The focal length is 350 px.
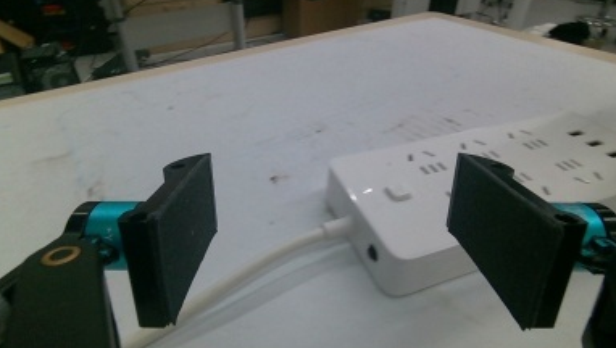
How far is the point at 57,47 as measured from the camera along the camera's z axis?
1441mm

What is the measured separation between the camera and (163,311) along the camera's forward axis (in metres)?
0.073

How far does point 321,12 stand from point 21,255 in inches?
102.44

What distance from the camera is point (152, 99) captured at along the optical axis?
35.5 centimetres

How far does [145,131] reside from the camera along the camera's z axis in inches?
11.96

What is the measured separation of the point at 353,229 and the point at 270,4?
2677 millimetres

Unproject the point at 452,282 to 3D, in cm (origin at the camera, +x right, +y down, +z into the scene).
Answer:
(7.6, 5.8, 18.7)

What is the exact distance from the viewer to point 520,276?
0.078 meters

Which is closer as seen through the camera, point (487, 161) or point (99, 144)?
point (487, 161)

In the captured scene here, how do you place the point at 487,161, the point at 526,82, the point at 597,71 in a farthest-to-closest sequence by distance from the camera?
1. the point at 597,71
2. the point at 526,82
3. the point at 487,161

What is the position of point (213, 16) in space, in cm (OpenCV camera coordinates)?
(-50.3, -83.7, 184.3)

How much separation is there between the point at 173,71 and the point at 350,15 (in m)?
2.488

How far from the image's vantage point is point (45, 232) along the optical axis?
0.210 meters

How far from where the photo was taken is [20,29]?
2057 mm

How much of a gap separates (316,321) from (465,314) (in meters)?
0.073

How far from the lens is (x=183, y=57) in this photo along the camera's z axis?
6.834 feet

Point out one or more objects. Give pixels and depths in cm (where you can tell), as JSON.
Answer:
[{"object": "power strip", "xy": [424, 211], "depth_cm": 18.6}, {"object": "cord", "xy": [258, 261]}]

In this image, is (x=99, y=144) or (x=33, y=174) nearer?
(x=33, y=174)
